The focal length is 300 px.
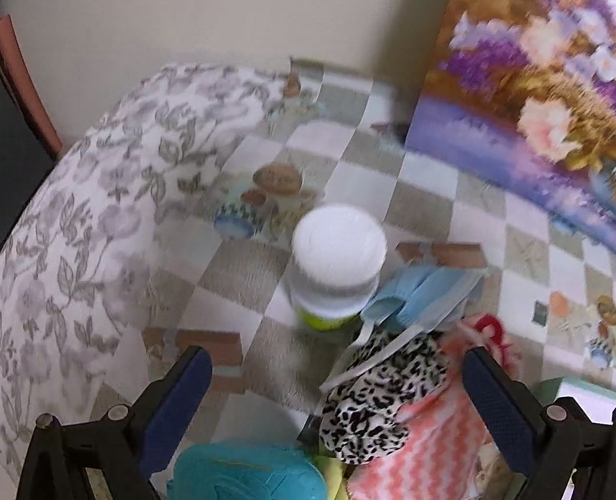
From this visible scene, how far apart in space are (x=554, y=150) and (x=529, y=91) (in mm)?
76

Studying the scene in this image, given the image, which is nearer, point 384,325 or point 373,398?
point 373,398

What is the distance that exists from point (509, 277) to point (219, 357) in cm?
28.3

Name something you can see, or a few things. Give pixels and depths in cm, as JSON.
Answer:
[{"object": "light blue face mask", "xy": [424, 294], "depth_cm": 18.8}, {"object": "black-and-white leopard cloth", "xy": [385, 397], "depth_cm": 14.5}, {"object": "white-lidded jar", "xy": [339, 265], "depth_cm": 15.1}, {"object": "pink-and-white zigzag pouch", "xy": [429, 456], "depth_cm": 15.9}]

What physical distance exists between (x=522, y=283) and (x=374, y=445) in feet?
0.739

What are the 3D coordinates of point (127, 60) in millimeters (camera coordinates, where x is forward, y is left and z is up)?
(500, 428, 438)

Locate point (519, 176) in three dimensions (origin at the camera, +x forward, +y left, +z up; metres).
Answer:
(0.285, -0.248, 0.092)

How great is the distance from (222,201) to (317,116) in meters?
0.168

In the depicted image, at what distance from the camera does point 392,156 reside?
32.6cm

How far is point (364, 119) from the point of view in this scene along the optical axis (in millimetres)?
358

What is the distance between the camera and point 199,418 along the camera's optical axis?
20.2 centimetres

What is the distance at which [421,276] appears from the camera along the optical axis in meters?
0.209

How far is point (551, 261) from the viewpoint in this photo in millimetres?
259

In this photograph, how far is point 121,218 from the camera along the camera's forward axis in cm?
29.1

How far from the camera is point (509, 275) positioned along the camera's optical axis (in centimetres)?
25.4

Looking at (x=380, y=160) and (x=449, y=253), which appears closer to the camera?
(x=449, y=253)

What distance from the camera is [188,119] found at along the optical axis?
0.366 m

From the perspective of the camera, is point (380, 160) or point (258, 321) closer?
point (258, 321)
